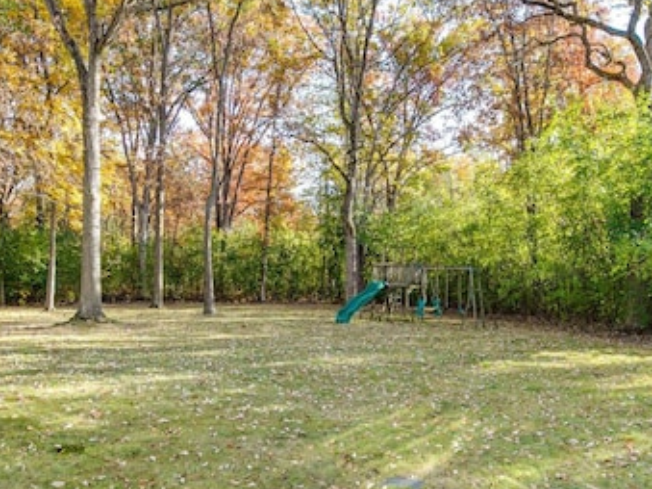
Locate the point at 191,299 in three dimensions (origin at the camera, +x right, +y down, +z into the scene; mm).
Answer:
(-5925, 2453, 23638)

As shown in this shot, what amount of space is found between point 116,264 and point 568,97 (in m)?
17.8

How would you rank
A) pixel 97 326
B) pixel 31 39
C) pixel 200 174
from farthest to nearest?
pixel 200 174 > pixel 31 39 > pixel 97 326

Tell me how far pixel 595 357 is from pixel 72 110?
16136mm

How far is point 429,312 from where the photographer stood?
55.7 feet

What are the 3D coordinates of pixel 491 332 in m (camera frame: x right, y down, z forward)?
(3.72, 2.01, 12.39)

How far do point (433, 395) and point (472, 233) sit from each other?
384 inches

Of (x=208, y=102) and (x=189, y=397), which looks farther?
(x=208, y=102)

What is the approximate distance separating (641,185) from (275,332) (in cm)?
780

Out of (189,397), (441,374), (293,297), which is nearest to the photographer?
(189,397)

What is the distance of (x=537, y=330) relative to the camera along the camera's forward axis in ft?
42.5

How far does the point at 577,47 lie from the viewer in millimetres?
19076

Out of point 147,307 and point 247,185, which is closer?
point 147,307

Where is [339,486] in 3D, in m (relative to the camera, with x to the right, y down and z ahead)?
(0.09, 1.63, 3.57)

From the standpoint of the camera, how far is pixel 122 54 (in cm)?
1978

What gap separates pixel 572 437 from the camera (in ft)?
15.4

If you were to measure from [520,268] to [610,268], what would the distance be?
8.85 feet

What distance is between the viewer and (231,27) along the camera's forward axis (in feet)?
50.9

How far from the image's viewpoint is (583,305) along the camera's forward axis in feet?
42.3

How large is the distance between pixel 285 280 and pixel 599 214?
1399 cm

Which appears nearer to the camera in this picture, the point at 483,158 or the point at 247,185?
the point at 483,158

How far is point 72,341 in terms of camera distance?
9.72 meters

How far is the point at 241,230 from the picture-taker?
23.5m
